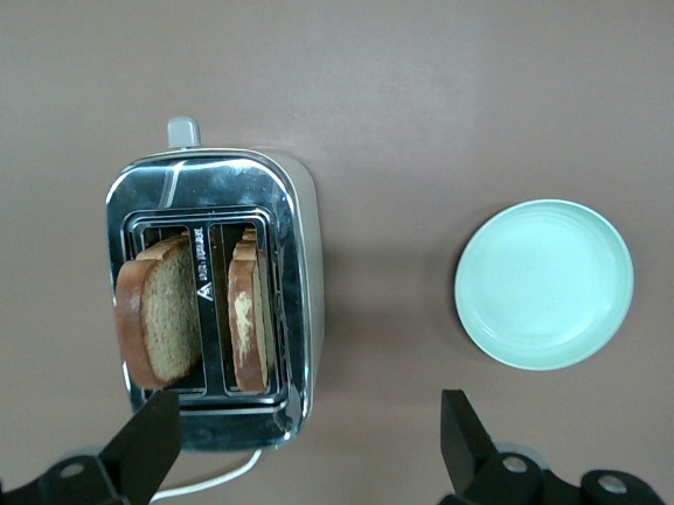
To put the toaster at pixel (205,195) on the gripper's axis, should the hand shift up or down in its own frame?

up

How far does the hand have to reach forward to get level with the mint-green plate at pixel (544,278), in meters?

0.356 m

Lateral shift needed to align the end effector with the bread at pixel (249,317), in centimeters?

5.2 cm to the left

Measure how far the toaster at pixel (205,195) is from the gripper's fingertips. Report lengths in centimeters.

21.3 cm

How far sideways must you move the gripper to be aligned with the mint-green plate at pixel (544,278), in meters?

0.246 m to the right

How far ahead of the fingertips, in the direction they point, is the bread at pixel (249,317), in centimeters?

14.3 cm

